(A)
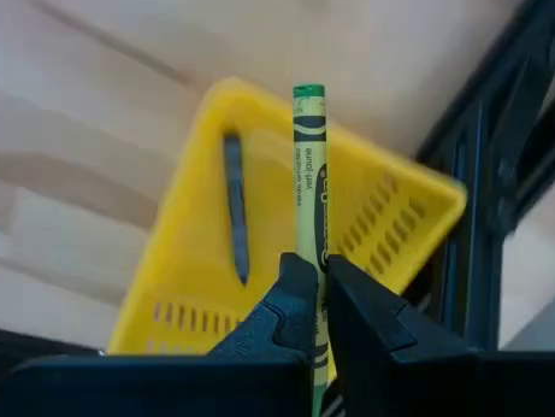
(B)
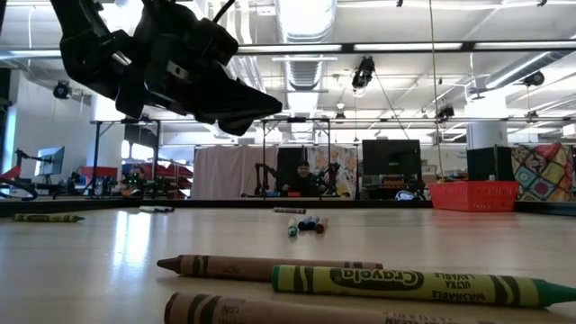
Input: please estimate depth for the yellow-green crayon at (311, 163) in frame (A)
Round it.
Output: That's 10 cm.
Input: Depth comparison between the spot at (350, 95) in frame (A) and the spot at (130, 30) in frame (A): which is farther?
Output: I'd go with the spot at (350, 95) in frame (A).
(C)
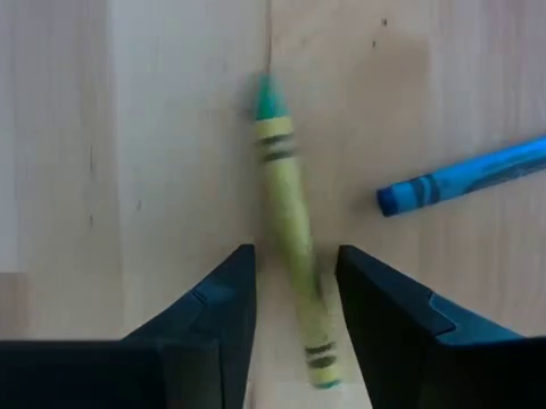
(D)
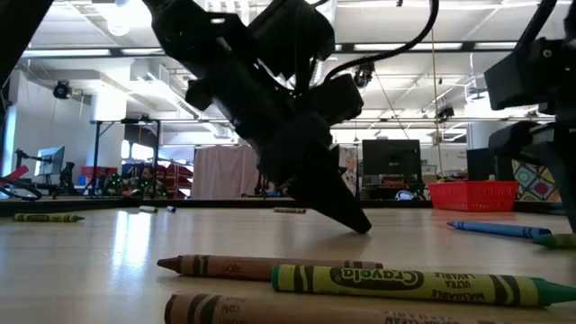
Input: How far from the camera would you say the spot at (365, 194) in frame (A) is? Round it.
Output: 22 cm or so.
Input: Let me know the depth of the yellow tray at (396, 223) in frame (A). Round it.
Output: Maybe 20 cm.
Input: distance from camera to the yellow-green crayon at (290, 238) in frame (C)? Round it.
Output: About 10 cm.
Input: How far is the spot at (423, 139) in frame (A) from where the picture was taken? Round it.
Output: 21 cm, roughly.
